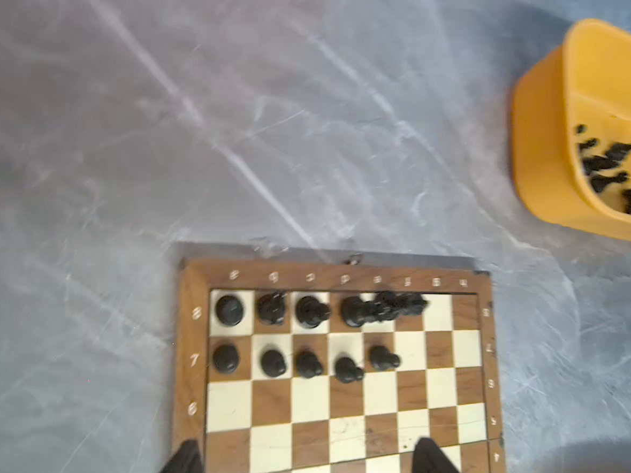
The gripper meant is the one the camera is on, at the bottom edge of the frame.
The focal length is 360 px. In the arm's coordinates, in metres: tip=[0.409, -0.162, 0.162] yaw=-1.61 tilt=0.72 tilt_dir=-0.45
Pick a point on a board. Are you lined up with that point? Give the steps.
Board: at (191, 380)
Where the gripper would land if lowered vertically: (232, 385)
Offset right in the image ~ -0.023 m
Offset up in the image ~ 0.004 m
Image right, in the arm's axes = (cos(yaw), sin(yaw)) = (cos(-1.61), sin(-1.61)) = (-0.039, -0.999)
Image up, in the arm's axes = (-sin(yaw), cos(yaw)) = (0.999, -0.039)
Move = offset right * image right + offset up * image up = -0.023 * (-0.039, -0.999) + 0.004 * (0.999, -0.039) = (0.005, 0.023) m
New position = tip + move = (0.409, -0.162) + (0.005, 0.023) = (0.414, -0.139) m
Length of the move = sqrt(0.005**2 + 0.023**2) = 0.024 m
Lined up (within 0.02 m)? 0.024 >= 0.02, so no
